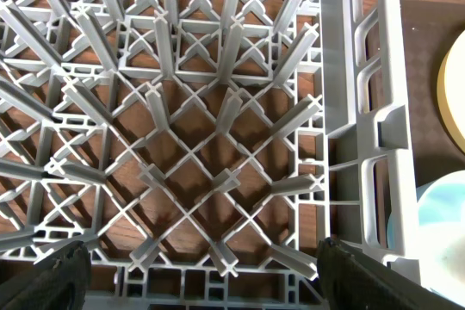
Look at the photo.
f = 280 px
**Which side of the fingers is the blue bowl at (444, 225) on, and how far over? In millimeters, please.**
right: 230mm

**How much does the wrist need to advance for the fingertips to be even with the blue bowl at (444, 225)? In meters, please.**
around 0.135m

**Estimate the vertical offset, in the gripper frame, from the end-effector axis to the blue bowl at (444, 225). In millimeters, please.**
down: 101mm

